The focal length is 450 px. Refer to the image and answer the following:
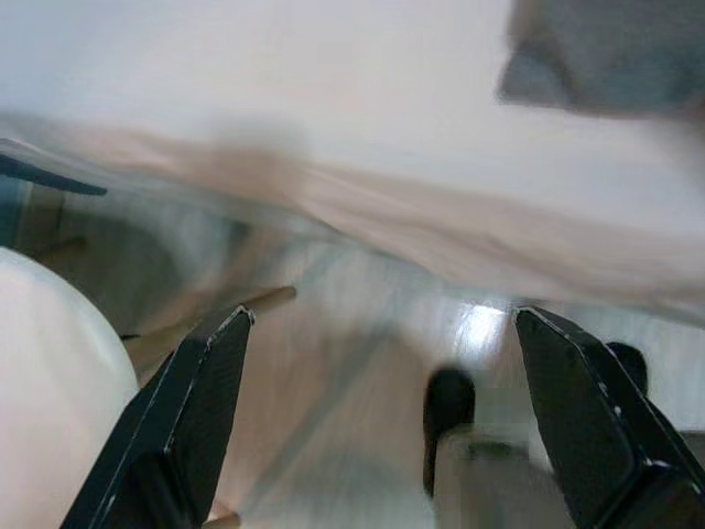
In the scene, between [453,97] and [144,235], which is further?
[144,235]

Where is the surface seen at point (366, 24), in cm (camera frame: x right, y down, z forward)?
(0.6, -13.6, 25.4)

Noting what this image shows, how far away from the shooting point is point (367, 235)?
36.4cm

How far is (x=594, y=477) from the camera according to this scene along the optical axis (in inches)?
3.01

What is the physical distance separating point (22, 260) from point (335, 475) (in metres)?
0.507

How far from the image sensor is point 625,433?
0.069 m

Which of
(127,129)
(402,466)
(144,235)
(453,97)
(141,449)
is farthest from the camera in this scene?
(144,235)

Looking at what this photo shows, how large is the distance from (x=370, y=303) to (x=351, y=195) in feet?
1.282

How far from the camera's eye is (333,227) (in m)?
0.368

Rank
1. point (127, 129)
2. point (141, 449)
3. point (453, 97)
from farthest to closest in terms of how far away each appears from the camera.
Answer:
point (127, 129)
point (453, 97)
point (141, 449)

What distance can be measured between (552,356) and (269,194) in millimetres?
259

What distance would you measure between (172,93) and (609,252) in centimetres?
28.6

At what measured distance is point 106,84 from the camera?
28.7 cm

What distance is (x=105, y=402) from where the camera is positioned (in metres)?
0.317

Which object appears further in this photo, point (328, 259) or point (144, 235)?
point (144, 235)

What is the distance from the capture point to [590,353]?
0.082 m

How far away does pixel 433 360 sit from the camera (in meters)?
0.640

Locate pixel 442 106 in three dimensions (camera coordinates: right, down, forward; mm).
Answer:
(47, -86, 245)

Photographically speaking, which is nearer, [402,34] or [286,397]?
[402,34]

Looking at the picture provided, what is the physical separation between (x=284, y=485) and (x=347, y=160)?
0.571m

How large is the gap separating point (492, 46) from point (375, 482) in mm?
590

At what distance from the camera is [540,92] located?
9.19 inches

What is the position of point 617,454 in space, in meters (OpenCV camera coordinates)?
(0.041, 0.030, 0.070)
